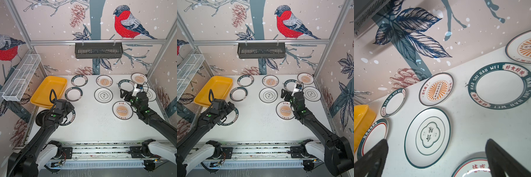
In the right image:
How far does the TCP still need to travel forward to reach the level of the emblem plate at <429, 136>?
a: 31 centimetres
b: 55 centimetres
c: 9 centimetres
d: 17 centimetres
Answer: d
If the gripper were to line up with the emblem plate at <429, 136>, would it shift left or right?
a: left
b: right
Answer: a
